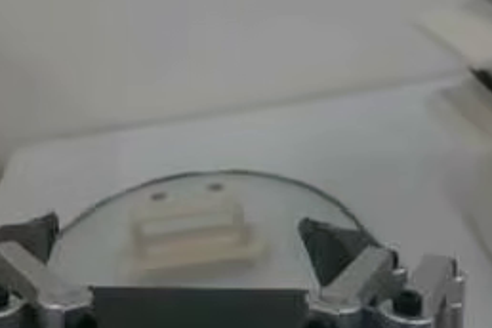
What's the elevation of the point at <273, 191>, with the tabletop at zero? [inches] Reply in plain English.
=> Its height is 0.0 inches.
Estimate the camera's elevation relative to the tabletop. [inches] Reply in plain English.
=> The camera is at 13.7 inches.
